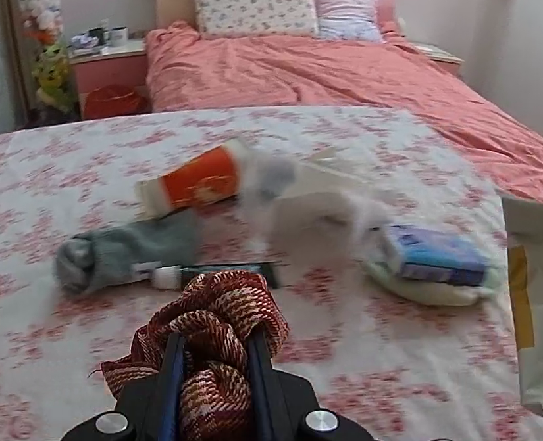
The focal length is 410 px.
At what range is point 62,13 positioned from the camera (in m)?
1.910

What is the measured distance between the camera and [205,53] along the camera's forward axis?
1696 mm

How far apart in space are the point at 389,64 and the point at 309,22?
551mm

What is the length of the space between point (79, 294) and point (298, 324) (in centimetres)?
14.1

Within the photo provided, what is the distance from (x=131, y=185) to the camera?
354 millimetres

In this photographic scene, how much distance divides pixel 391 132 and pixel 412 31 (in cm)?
257.8

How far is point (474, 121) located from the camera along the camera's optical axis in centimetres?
135.3

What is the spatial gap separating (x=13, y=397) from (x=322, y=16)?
237.0 cm

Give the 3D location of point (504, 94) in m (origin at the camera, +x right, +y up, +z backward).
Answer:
(1.888, 1.013, -2.762)

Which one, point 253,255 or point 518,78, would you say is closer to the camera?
point 253,255

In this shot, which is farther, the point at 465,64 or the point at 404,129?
the point at 465,64

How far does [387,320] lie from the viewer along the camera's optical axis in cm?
25.3

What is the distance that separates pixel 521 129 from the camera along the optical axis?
1.378 meters

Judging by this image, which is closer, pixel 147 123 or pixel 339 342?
pixel 339 342

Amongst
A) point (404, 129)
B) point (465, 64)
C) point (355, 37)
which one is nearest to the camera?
point (404, 129)

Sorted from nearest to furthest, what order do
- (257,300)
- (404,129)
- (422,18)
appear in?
1. (257,300)
2. (404,129)
3. (422,18)

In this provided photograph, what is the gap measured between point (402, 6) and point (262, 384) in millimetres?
2966

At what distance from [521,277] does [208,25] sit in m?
2.102

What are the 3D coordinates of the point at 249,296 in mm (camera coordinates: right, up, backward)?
(-6, -22, -117)

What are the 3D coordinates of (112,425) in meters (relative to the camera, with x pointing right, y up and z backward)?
(-0.030, -0.040, -0.067)

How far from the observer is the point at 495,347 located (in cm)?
23.8

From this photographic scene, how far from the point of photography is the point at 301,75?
1553 mm

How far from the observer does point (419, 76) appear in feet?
5.675
